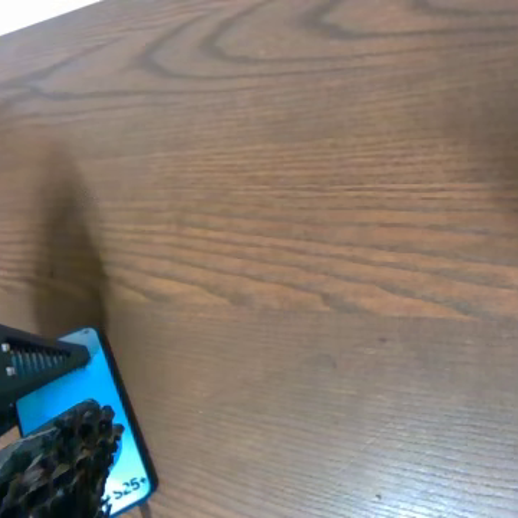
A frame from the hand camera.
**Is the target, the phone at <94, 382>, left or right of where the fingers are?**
The phone at <94, 382>? left.

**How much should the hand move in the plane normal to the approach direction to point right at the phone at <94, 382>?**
It's 19.2 cm left and 18.2 cm down.

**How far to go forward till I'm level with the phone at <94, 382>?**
I'd say 23.2 cm.

